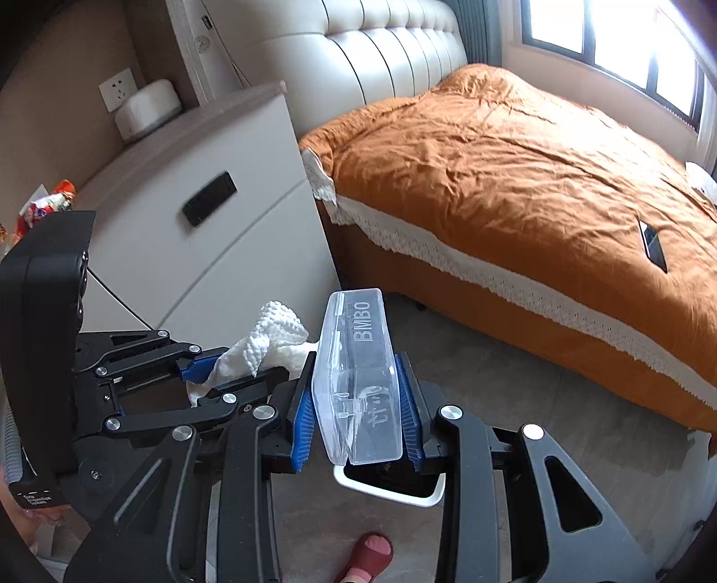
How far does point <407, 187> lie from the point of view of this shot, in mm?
548
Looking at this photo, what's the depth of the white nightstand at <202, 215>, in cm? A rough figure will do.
28
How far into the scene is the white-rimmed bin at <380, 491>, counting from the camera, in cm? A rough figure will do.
40
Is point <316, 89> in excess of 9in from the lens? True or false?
True
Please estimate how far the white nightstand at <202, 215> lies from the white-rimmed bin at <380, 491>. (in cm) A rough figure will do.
52
